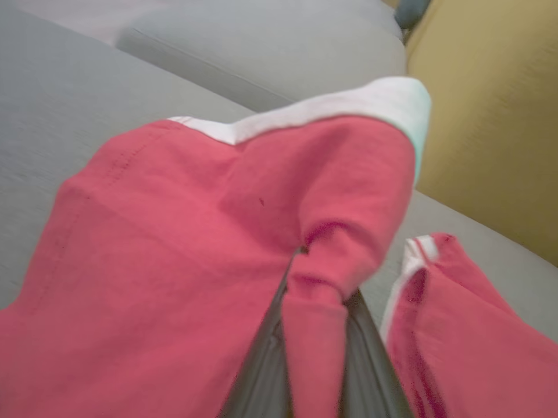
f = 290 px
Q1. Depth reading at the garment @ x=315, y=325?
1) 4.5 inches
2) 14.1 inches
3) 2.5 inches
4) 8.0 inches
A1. 3

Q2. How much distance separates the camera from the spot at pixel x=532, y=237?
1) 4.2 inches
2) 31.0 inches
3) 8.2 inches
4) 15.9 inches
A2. 4

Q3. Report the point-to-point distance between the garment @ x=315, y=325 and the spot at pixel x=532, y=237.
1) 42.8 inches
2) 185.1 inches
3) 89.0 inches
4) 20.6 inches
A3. 4

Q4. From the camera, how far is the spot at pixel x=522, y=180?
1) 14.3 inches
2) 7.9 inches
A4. 1

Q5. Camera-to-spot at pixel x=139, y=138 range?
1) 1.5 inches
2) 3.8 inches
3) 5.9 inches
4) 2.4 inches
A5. 3

